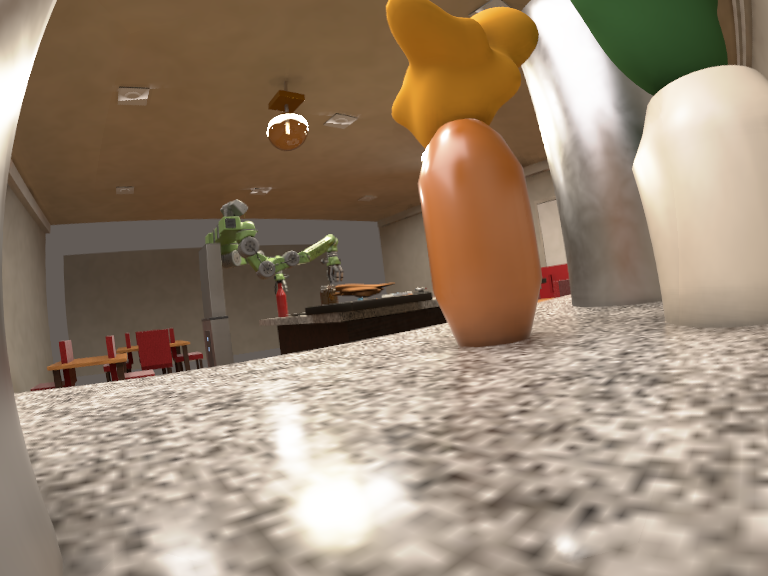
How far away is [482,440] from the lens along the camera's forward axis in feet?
0.43

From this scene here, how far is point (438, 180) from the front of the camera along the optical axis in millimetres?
359

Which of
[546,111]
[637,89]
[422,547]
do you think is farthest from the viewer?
[546,111]

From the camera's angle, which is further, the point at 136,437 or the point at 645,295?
the point at 645,295

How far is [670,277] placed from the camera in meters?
0.27

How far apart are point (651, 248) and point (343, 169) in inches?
210.03

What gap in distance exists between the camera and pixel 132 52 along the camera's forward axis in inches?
76.77

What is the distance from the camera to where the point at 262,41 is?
2293mm

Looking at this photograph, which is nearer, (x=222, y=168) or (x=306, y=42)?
(x=306, y=42)

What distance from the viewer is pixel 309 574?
0.211 ft

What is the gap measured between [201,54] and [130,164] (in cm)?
227.8

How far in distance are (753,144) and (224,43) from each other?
3.03 meters

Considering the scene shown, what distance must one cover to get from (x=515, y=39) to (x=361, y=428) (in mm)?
449

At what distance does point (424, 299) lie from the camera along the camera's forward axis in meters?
2.25

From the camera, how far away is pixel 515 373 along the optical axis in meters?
0.23

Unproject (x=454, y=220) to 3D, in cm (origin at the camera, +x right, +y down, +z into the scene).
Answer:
(6.7, -6.4, 35.0)

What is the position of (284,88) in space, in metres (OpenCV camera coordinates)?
(-0.867, -1.738, 2.885)

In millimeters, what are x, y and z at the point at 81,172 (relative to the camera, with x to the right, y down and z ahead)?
(-3776, -1442, 3475)

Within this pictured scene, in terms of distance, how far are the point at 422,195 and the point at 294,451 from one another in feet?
1.00

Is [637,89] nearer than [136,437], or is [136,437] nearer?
[136,437]

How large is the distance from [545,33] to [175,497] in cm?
80.8

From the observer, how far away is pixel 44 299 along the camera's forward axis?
4533 mm

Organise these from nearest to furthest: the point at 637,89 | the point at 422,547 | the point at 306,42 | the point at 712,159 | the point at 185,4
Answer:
the point at 422,547 → the point at 712,159 → the point at 637,89 → the point at 185,4 → the point at 306,42
